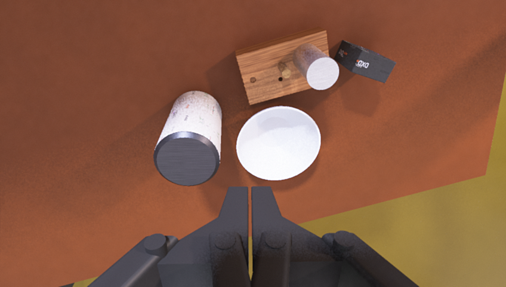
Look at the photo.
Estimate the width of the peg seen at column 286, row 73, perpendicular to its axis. 1.0 centimeters
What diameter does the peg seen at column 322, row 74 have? 3.2 centimeters
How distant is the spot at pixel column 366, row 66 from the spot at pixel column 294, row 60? 7.9 centimeters
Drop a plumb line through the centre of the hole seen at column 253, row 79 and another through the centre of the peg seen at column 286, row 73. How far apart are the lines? 3.8 centimeters
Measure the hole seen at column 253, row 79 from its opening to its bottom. 0.4 centimeters
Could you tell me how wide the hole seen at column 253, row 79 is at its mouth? 0.8 centimeters
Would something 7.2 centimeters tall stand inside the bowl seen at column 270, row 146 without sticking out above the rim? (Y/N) N
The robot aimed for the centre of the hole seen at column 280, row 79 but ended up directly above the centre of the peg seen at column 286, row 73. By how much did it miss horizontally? 1.6 centimeters
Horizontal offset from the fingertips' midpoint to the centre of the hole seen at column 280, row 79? 7.3 centimeters
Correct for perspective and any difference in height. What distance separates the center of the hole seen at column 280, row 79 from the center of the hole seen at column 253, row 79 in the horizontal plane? 3.3 centimeters
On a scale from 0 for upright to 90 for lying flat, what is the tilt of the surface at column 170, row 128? 0 degrees
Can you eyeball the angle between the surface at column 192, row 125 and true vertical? 0 degrees
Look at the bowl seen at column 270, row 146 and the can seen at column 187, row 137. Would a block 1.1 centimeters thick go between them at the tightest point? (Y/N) Y
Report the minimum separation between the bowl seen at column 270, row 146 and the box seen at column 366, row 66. 7.0 centimeters
